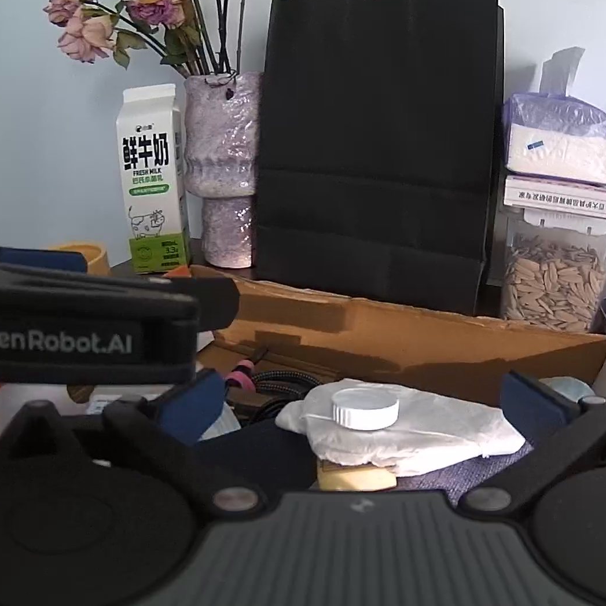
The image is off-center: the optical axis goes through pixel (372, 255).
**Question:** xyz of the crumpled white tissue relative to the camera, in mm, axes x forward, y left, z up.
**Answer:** (172, -24, -66)

